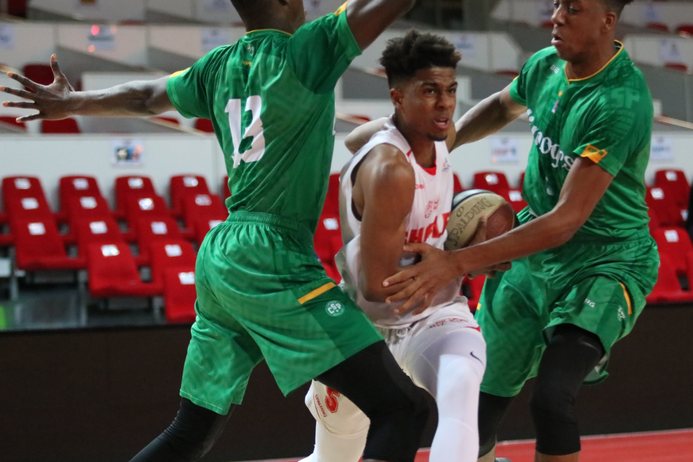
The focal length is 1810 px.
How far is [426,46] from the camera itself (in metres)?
4.91

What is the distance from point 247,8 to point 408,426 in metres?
1.31

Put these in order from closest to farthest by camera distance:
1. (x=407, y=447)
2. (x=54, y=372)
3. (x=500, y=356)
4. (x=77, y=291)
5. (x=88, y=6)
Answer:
(x=407, y=447)
(x=500, y=356)
(x=54, y=372)
(x=77, y=291)
(x=88, y=6)

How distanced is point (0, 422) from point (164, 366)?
0.95 meters

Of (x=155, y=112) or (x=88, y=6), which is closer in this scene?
(x=155, y=112)

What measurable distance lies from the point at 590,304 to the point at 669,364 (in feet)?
20.4

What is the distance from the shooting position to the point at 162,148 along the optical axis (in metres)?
16.5

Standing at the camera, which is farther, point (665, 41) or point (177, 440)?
point (665, 41)

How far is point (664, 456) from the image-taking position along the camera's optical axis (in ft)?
33.0

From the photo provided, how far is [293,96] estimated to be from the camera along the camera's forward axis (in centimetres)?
478

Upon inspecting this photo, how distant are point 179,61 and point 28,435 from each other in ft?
39.4

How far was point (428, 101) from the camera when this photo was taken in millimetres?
4968

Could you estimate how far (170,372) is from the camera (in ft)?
32.5

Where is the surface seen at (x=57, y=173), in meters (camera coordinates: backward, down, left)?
(-16.05, -0.51, 2.56)

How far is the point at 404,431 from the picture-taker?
14.7 ft

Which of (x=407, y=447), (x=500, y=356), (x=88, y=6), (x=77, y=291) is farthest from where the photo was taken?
(x=88, y=6)

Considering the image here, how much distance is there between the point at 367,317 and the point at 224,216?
10314mm

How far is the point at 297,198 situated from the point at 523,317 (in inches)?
49.8

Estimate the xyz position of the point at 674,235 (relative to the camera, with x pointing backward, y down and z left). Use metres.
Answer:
(-15.31, 0.04, -2.78)

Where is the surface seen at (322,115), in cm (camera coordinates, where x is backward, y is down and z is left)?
(-490, -31, 6)

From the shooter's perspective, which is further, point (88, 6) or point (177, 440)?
point (88, 6)

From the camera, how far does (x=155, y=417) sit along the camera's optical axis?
9.83 metres

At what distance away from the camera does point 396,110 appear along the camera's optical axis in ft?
17.1
